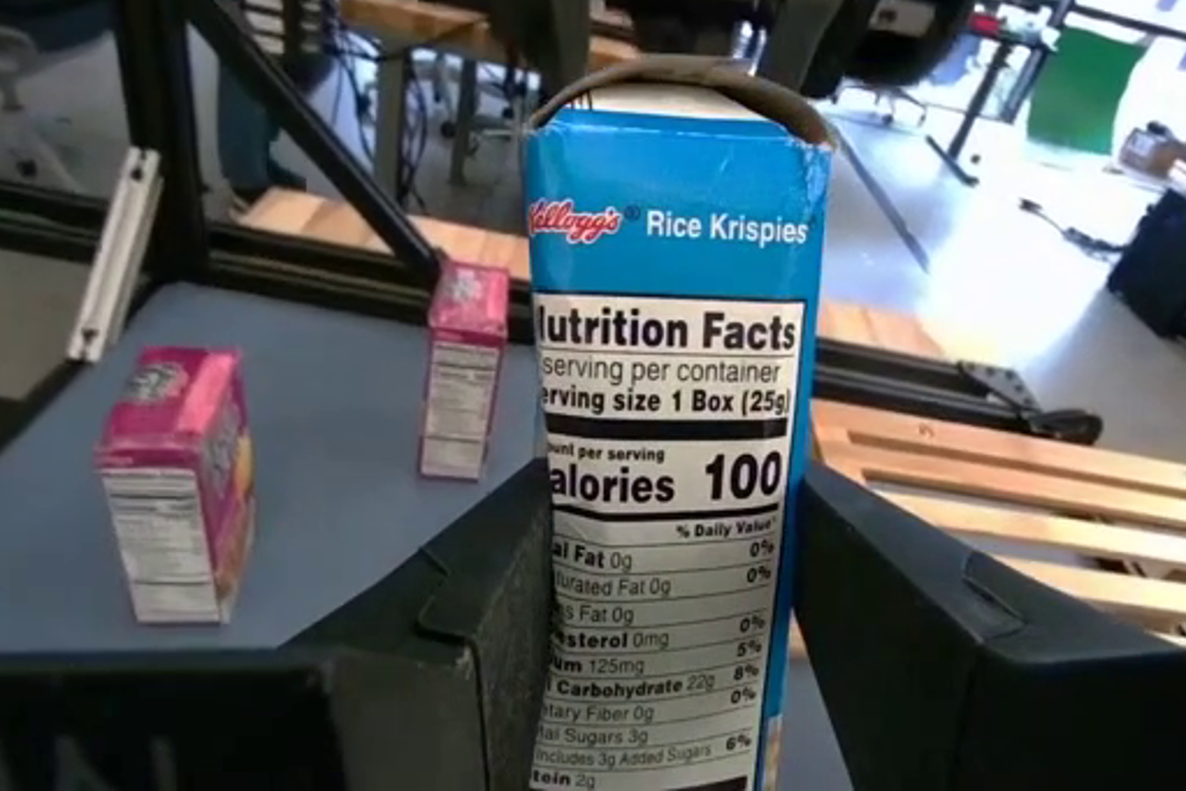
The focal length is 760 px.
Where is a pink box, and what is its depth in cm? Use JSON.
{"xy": [175, 465], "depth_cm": 30.7}
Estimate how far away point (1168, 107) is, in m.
3.934
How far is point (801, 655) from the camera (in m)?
0.429
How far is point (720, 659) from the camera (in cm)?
9.5
